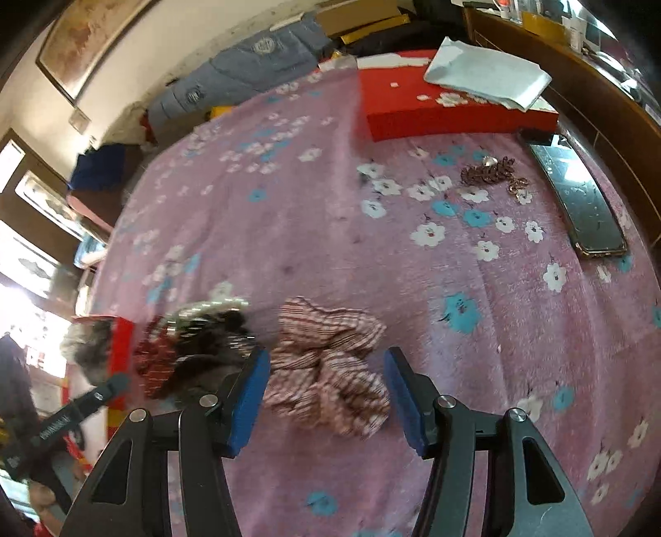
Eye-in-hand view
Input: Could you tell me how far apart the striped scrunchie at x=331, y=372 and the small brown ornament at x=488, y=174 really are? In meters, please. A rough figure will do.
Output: 0.21
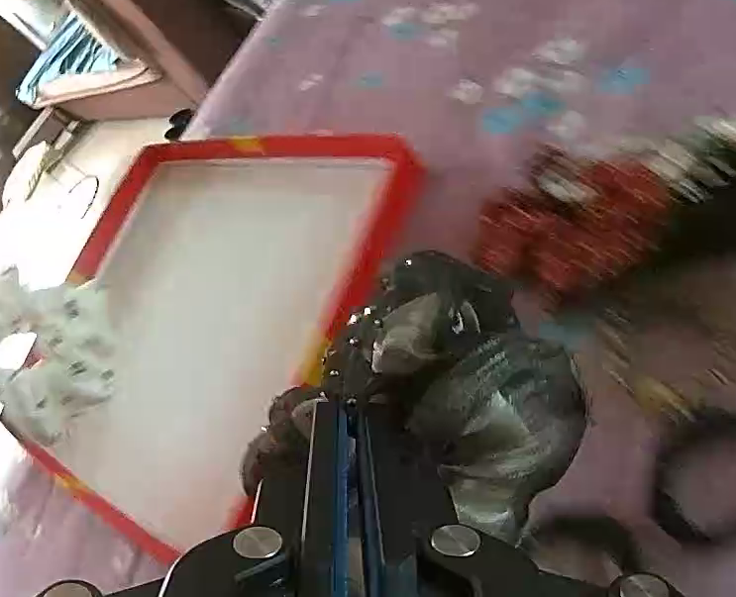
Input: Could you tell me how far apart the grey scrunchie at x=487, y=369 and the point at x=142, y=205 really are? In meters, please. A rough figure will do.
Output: 0.43
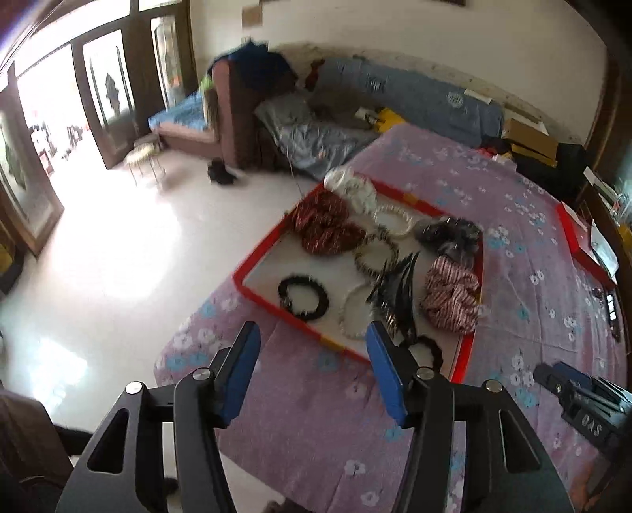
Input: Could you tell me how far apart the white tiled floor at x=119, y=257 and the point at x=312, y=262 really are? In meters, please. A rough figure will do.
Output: 1.68
